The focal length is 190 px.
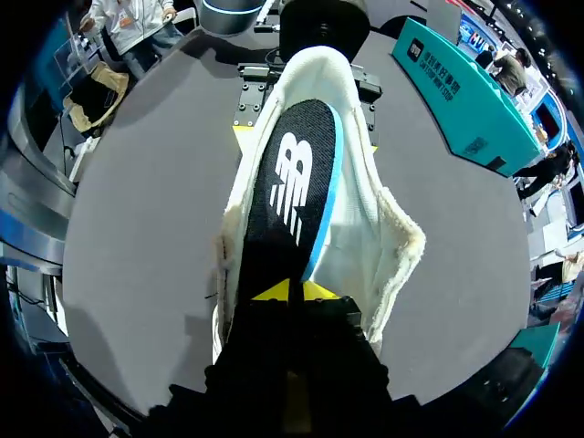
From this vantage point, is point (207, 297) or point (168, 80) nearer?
point (207, 297)

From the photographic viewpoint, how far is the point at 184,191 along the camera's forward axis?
0.175 metres

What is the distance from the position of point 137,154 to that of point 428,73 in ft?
1.727

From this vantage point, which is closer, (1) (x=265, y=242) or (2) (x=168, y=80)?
(1) (x=265, y=242)

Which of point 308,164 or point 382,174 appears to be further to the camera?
point 382,174

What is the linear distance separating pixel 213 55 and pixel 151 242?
1.250 feet

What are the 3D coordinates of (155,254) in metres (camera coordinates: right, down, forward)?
(-0.138, 0.043, 0.150)

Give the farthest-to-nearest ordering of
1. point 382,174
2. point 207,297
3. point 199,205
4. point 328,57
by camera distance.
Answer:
point 382,174 > point 199,205 > point 207,297 > point 328,57

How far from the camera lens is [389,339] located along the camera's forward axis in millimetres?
141

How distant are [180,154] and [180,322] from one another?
0.179 metres

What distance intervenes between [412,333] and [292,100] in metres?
0.235

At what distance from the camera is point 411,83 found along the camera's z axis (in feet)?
1.009

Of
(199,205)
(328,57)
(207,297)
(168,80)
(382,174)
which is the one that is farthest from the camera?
(168,80)

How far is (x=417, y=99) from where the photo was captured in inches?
11.10

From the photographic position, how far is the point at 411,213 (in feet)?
0.626

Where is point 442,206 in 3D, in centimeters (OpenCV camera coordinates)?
(18.9, -0.4, 19.9)

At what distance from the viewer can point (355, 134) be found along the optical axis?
10.3cm

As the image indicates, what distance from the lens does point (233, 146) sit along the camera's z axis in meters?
0.199

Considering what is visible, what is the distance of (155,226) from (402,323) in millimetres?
268

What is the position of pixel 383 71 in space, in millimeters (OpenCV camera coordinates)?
(188, -297, 306)

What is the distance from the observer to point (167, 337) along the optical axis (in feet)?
0.402

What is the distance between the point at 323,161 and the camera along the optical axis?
0.326ft

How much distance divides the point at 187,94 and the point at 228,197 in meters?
0.206
